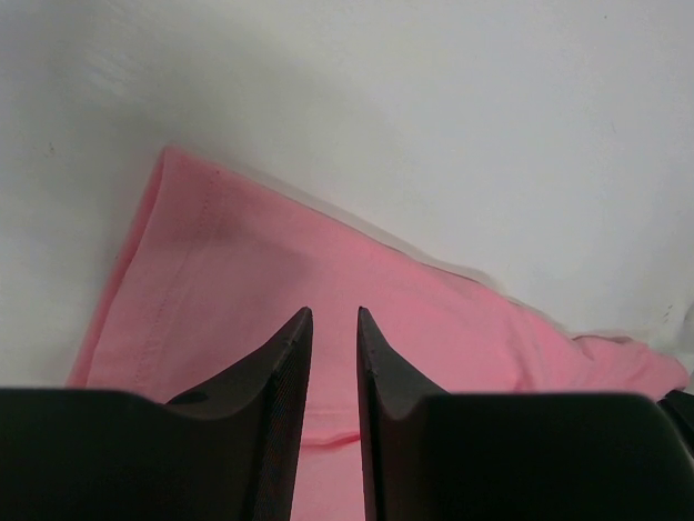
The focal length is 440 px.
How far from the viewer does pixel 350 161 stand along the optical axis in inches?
7.59

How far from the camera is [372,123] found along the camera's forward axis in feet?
0.628

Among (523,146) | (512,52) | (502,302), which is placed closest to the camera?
(512,52)

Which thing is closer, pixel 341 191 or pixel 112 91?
pixel 112 91

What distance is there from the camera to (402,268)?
0.235m

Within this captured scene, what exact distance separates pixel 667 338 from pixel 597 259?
30.9 cm

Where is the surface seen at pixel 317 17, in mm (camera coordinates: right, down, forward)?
(-11, -90, 161)

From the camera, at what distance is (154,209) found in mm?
155

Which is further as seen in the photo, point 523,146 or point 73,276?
point 523,146

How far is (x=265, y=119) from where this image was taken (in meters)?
0.165

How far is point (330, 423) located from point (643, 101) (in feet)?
1.019

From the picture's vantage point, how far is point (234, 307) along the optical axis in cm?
18.7

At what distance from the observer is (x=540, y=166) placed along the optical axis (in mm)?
270

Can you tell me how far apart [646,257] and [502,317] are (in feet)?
0.727

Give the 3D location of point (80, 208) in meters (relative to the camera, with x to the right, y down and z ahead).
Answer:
(-0.087, -0.017, 0.142)

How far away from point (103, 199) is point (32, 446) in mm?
132

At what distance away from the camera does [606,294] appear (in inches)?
15.78

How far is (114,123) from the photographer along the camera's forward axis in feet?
0.455

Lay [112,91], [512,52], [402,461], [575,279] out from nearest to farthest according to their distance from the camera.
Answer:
[402,461] < [112,91] < [512,52] < [575,279]

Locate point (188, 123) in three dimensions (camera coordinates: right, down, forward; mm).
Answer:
(-55, -47, 151)

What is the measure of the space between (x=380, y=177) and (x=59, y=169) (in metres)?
0.126

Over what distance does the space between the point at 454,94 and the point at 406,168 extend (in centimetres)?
4.3

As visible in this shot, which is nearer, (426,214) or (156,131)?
(156,131)
